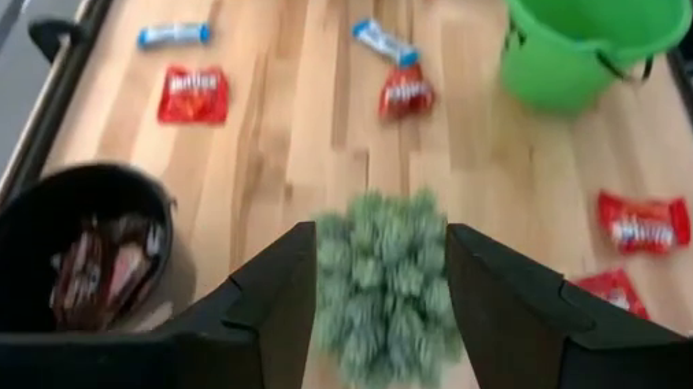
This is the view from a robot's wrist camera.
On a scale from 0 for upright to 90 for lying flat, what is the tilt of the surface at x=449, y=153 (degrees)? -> Roughly 90 degrees.
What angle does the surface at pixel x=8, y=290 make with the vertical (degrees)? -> Roughly 11 degrees.
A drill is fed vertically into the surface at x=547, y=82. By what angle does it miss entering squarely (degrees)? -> Roughly 77 degrees.
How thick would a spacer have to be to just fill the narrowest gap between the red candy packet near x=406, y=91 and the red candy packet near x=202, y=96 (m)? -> Roughly 0.178 metres.
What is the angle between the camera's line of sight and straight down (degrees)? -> Roughly 24 degrees.
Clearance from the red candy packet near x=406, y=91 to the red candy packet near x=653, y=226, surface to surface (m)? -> Roughly 0.196 metres.
